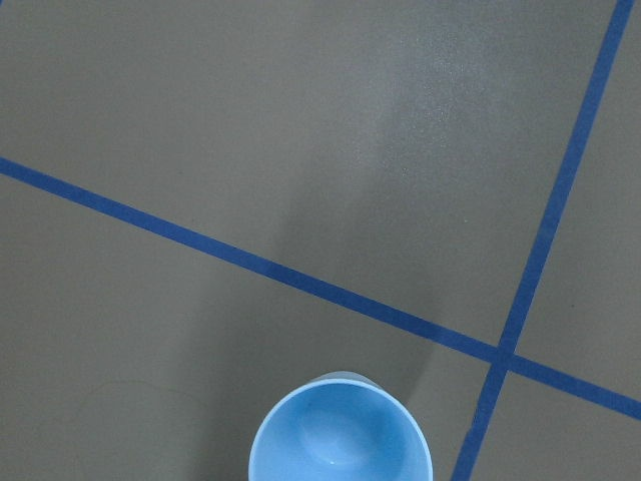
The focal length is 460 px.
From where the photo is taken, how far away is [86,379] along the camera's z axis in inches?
11.36

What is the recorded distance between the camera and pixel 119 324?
290 mm

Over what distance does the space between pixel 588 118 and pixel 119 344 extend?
32.0 cm

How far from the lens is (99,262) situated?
29.5cm

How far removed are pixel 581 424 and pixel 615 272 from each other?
0.09 metres

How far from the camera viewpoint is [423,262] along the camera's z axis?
0.28 metres

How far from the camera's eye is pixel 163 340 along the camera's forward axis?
11.30 inches

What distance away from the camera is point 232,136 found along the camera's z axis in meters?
0.30

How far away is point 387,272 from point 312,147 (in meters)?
0.09

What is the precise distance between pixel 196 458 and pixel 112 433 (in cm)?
5.5

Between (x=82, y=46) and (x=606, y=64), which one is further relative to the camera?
(x=82, y=46)

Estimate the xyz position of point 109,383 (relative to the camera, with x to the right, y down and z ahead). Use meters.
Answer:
(-0.131, 0.090, 0.287)

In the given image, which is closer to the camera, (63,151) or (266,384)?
(266,384)

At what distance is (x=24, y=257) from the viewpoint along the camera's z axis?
29.9 centimetres

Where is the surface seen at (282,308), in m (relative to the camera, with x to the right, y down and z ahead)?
(-0.023, 0.042, 0.283)

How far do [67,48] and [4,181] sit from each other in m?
0.10

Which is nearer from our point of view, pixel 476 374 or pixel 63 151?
pixel 476 374

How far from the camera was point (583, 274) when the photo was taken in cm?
27.2

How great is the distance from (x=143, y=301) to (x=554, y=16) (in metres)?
0.31

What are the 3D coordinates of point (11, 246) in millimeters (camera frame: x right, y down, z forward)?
(-202, 5, 300)

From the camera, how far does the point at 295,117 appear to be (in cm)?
29.4
